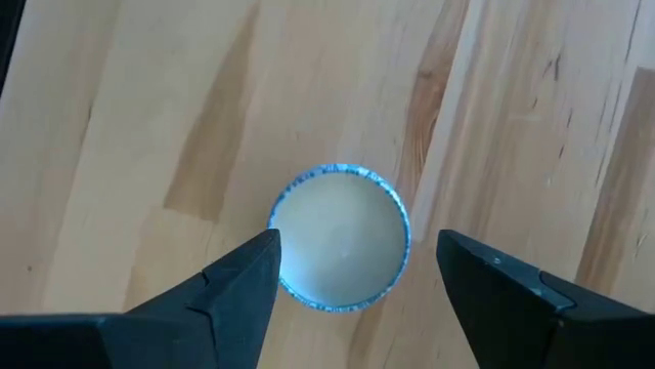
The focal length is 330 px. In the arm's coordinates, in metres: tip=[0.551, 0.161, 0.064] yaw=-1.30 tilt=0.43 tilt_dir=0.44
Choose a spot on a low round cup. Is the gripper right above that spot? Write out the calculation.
Low round cup: pixel (340, 236)
Going straight down, the gripper lands at: (365, 235)
Offset right in the image ≈ -0.010 m
Offset up in the image ≈ 0.000 m
Image right, in the arm's axes = (cos(yaw), sin(yaw)) = (cos(-1.30), sin(-1.30)) = (0.267, -0.964)
Image up, in the arm's axes = (-sin(yaw), cos(yaw)) = (0.964, 0.267)
Move = offset right × image right + offset up × image up = -0.010 × (0.267, -0.964) + 0.000 × (0.964, 0.267) = (-0.003, 0.010) m
Goal = tip + move = (0.551, 0.161) + (-0.003, 0.010) = (0.548, 0.171) m
Distance to move = √((-0.003)² + 0.010²) = 0.010 m
Lined up (within 0.02 m)? 0.010 < 0.02, so yes
